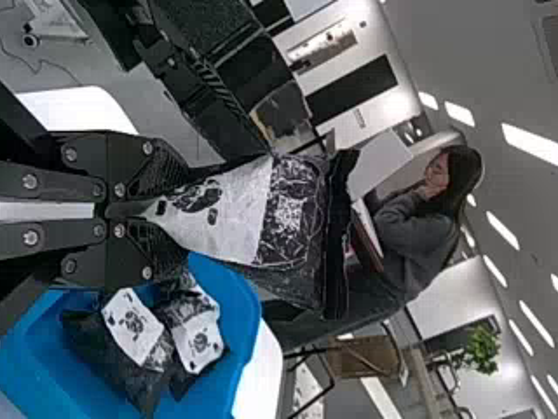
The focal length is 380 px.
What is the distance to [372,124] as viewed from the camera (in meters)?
6.890

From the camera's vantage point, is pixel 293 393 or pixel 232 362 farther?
pixel 293 393

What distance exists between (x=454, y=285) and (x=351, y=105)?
4.343 m

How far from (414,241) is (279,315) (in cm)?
71.0

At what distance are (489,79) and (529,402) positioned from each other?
618.3cm

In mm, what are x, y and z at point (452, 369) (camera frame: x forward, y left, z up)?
(7208, -3440, -3172)

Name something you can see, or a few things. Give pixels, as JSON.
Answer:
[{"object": "black packet", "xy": [290, 213]}]

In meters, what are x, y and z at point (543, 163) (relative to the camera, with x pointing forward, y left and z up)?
(3.750, -2.794, 0.491)

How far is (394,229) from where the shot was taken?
1.502 m

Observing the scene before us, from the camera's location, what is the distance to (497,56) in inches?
145.13

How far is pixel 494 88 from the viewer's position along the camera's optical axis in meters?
4.059

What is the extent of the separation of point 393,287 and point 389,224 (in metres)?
0.265

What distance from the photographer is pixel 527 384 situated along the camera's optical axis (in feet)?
22.261

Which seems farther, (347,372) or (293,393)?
(293,393)

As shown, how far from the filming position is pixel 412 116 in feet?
22.143

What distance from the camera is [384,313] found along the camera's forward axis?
5.284 ft

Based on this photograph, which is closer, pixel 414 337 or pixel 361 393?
pixel 361 393

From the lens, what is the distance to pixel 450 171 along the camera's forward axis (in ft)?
4.599
